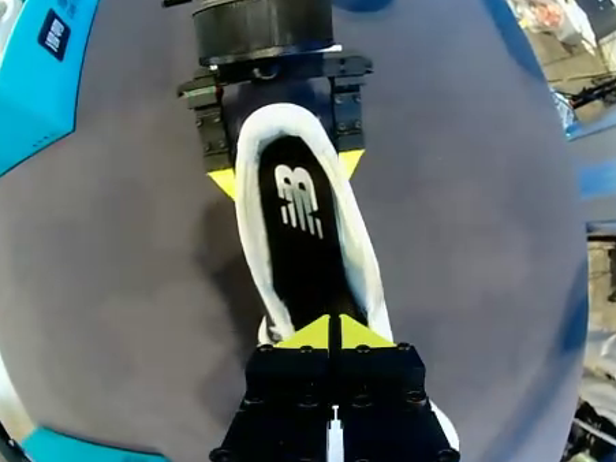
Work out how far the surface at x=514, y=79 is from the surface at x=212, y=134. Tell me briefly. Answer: Somewhere around 37.2 centimeters.
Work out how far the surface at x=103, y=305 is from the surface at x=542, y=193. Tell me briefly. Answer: Somewhere around 53.3 centimeters.
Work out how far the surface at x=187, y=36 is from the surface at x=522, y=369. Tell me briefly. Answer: Somewhere around 58.6 centimeters.
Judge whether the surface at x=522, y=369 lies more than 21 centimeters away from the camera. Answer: yep
